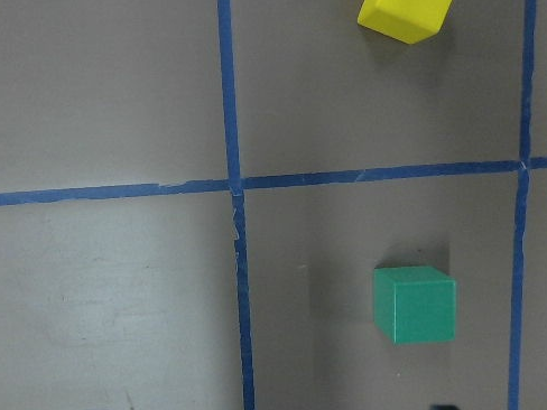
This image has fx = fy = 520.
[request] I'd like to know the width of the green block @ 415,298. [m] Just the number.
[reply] 0.062
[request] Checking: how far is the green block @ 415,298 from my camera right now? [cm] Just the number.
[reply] 40.0
